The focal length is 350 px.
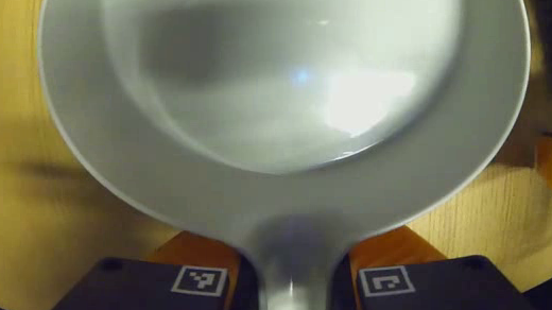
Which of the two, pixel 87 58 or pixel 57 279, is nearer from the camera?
pixel 87 58

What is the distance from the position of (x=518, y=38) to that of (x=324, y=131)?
0.330 ft

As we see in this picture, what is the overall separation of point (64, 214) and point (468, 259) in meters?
0.194

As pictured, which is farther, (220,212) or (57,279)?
(57,279)

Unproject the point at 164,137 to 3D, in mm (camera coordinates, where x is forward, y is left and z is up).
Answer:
(147, 50, 7)

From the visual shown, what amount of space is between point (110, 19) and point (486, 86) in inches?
6.99

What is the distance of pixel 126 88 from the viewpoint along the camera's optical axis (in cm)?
14.4

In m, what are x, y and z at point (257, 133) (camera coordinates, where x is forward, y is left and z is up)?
(0.150, 0.008, 0.011)

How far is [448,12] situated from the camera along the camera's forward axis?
13.5cm

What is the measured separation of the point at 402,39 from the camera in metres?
0.139

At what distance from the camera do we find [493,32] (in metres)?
0.123

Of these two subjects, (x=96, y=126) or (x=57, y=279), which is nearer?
(x=96, y=126)

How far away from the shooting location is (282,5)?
0.135 m

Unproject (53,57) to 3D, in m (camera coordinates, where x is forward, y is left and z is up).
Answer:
(0.116, 0.095, 0.040)

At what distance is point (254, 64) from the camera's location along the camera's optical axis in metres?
0.143

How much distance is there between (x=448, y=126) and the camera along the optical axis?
0.442ft

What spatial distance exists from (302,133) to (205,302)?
9.4 cm

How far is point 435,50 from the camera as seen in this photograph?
0.140m

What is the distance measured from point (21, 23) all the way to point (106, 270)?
0.537 ft

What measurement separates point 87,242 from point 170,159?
9.2 centimetres

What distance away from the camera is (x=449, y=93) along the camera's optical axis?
140mm
